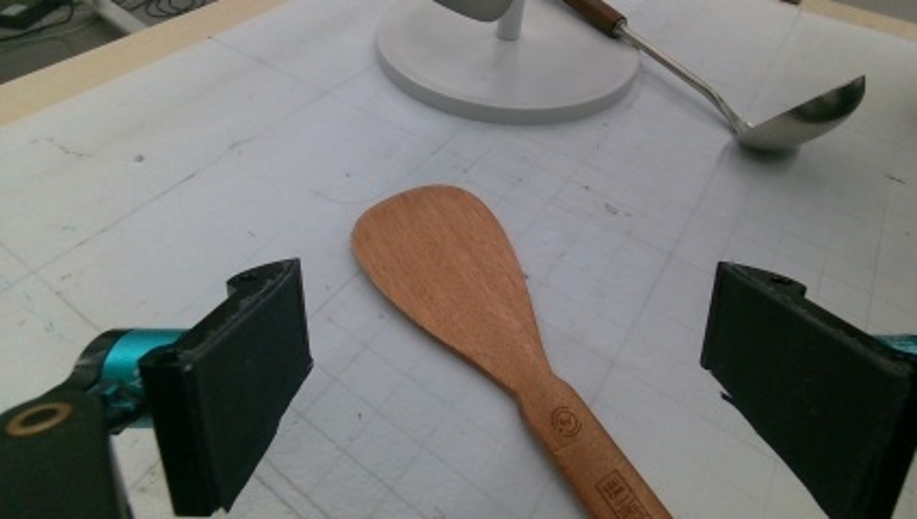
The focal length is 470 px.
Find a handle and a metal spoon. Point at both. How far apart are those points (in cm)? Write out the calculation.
Handle: at (615, 494), depth ≈ 17.0 cm
Metal spoon: at (807, 122), depth ≈ 27.7 cm
Offset in the image plane ≈ 22.5 cm
Depth offset = 27.7 - 17.0 = 10.7 cm
Straight-line distance = √(offset in the image plane² + depth offset²) = √(22.5² + 10.7²) = 24.9 cm
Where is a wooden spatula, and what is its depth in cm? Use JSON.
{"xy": [433, 254], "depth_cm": 23.7}
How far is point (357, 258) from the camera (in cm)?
23.3
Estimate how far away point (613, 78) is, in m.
0.342
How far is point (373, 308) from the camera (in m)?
0.224
